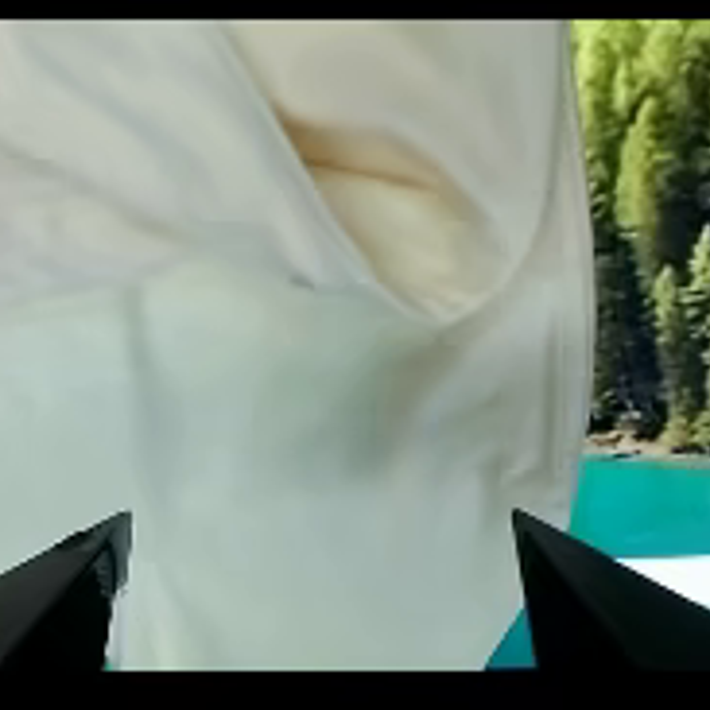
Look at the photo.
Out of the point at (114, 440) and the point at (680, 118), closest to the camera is the point at (680, 118).
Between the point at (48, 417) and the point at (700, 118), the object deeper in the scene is the point at (48, 417).
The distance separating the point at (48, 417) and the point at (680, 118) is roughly 22.8 cm.
